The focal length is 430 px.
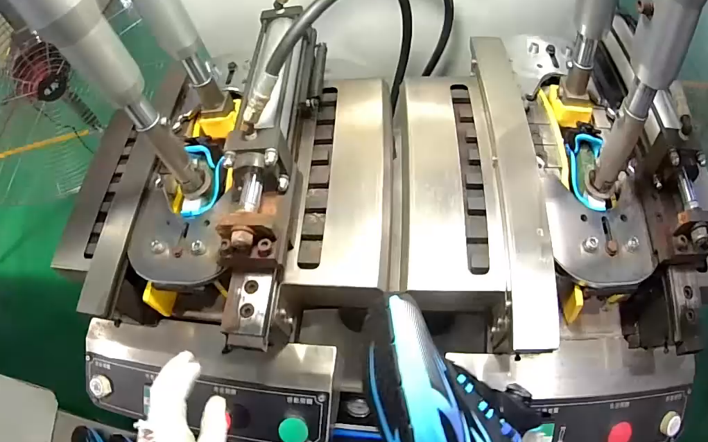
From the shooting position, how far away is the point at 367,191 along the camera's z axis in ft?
1.880

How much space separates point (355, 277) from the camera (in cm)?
51.8

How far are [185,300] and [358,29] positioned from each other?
58.6 centimetres

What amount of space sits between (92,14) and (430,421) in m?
0.450

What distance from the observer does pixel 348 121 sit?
63.5 centimetres

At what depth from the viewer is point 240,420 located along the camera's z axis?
0.545 meters

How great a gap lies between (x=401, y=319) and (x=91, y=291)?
447 millimetres

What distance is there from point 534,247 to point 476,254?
0.244 feet

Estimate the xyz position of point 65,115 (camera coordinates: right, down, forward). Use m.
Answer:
(-0.682, -0.267, 0.837)

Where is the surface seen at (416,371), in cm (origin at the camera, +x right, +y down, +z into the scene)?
(4.6, 10.1, 28.0)

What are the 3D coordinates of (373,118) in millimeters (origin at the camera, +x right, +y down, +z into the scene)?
(32, -153, 634)

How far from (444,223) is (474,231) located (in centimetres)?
4.1

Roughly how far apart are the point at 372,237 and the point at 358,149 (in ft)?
0.456

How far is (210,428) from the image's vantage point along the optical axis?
0.368 m

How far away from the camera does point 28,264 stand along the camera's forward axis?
72.20 inches

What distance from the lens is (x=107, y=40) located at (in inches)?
13.52

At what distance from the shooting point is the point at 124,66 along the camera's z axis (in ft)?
1.226

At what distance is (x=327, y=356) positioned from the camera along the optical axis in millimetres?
556
